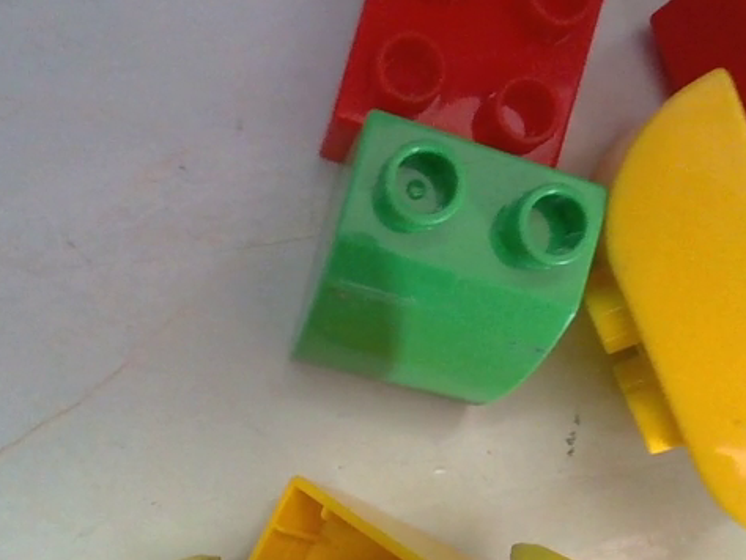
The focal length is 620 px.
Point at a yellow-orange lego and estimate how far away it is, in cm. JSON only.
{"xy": [699, 296], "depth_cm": 7.4}
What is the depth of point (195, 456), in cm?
9.8
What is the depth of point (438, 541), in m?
0.10
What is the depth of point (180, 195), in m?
0.10
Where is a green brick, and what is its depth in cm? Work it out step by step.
Pixel: (450, 283)
Edge pixels: (333, 233), (578, 305)
Size in the image = √((578 − 333)² + (305 − 233)²) = 255 px
Physical size ≈ 3.1 cm
Distance = focal length × physical size ÷ size in the image = 620 × 3.1 ÷ 255 = 7.5 cm
